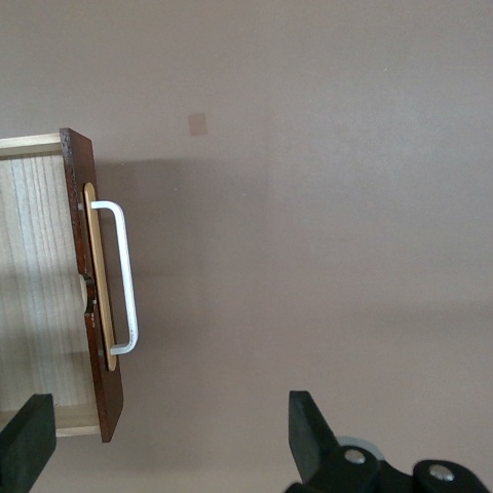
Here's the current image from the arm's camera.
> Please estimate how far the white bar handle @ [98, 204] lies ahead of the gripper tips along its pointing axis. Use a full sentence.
In the gripper's forward direction, the gap from the tips to the white bar handle @ [98, 204] measures 26.6 cm.
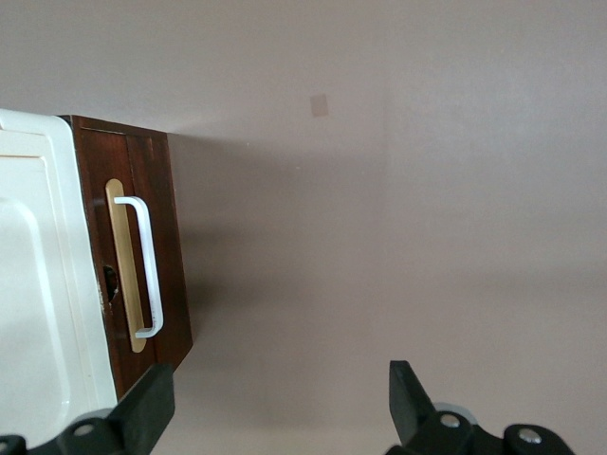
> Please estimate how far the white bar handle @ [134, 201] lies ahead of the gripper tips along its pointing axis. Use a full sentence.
In the gripper's forward direction, the gap from the tips to the white bar handle @ [134, 201] measures 27.2 cm.
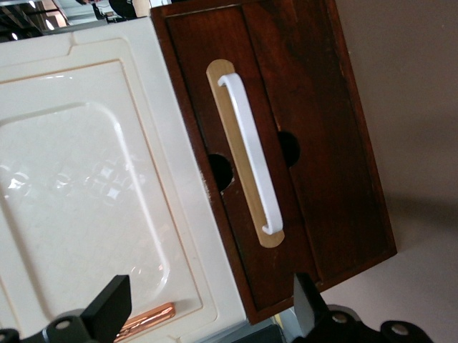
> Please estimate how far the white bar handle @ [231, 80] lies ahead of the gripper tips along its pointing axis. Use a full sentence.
In the gripper's forward direction, the gap from the tips to the white bar handle @ [231, 80] measures 11.4 cm.
